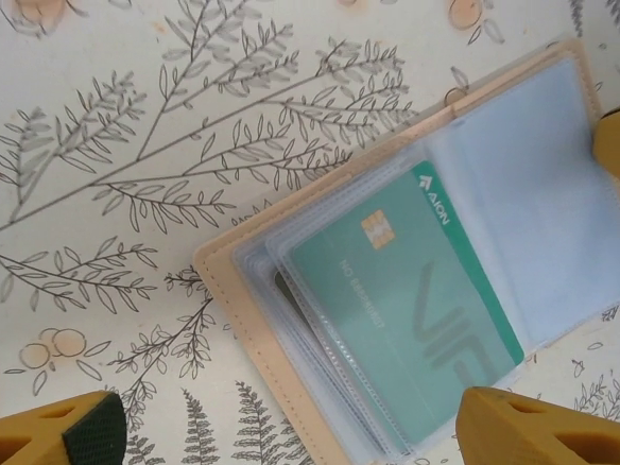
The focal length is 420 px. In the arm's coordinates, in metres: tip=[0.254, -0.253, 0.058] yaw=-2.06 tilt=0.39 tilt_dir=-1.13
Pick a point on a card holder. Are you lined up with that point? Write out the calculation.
Card holder: pixel (538, 211)
Going straight down, the gripper lands at: (253, 339)
Offset right in the image ≈ 0.113 m
Offset up in the image ≈ 0.041 m
Image right, in the arm's axes = (cos(yaw), sin(yaw)) = (cos(-2.06), sin(-2.06)) = (-0.470, -0.883)
Image up, in the arm's axes = (-sin(yaw), cos(yaw)) = (0.883, -0.470)
Move = offset right · image right + offset up · image up = 0.113 · (-0.470, -0.883) + 0.041 · (0.883, -0.470) = (-0.017, -0.119) m
New position = tip + move = (0.254, -0.253) + (-0.017, -0.119) = (0.237, -0.372) m
Distance to move = √((-0.017)² + (-0.119)²) = 0.120 m
Lined up (within 0.02 m)? 0.120 ≥ 0.02, so no
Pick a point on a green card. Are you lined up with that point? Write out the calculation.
Green card: pixel (393, 273)
Going straight down, the gripper lands at: (253, 339)
Offset right in the image ≈ 0.045 m
Offset up in the image ≈ 0.022 m
Image right, in the arm's axes = (cos(yaw), sin(yaw)) = (cos(-2.06), sin(-2.06)) = (-0.470, -0.883)
Image up, in the arm's axes = (-sin(yaw), cos(yaw)) = (0.883, -0.470)
Move = offset right · image right + offset up · image up = 0.045 · (-0.470, -0.883) + 0.022 · (0.883, -0.470) = (-0.002, -0.050) m
New position = tip + move = (0.254, -0.253) + (-0.002, -0.050) = (0.252, -0.303) m
Distance to move = √((-0.002)² + (-0.050)²) = 0.050 m
Lined up (within 0.02 m)? 0.050 ≥ 0.02, so no
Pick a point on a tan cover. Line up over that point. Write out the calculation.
Tan cover: pixel (213, 262)
Going straight down, the gripper lands at: (253, 339)
Offset right in the image ≈ -0.012 m
Offset up in the image ≈ 0.027 m
Image right, in the arm's axes = (cos(yaw), sin(yaw)) = (cos(-2.06), sin(-2.06)) = (-0.470, -0.883)
Image up, in the arm's axes = (-sin(yaw), cos(yaw)) = (0.883, -0.470)
Move = offset right · image right + offset up · image up = -0.012 · (-0.470, -0.883) + 0.027 · (0.883, -0.470) = (0.029, -0.002) m
New position = tip + move = (0.254, -0.253) + (0.029, -0.002) = (0.283, -0.255) m
Distance to move = √(0.029² + (-0.002)²) = 0.029 m
Lined up to begin with (within 0.02 m)? 0.029 ≥ 0.02, so no
